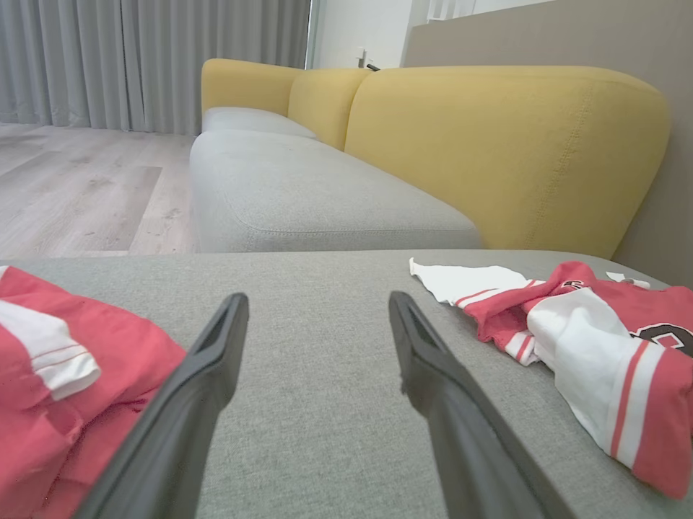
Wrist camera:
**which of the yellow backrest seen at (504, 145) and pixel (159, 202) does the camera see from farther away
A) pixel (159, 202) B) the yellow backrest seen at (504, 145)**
A

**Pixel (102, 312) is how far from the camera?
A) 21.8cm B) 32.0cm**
A

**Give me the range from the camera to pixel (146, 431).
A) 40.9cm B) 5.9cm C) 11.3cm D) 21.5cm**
B

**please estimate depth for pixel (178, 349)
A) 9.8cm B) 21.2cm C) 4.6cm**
B

